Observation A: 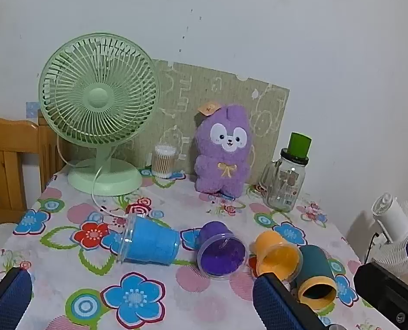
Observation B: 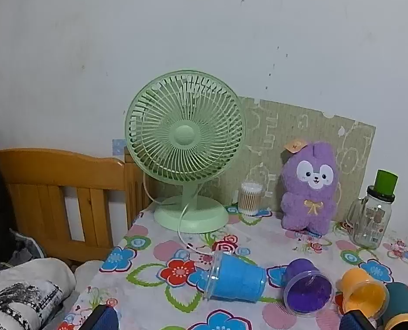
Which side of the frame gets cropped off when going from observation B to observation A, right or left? left
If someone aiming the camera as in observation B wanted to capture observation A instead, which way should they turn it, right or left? right
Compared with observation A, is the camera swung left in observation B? yes
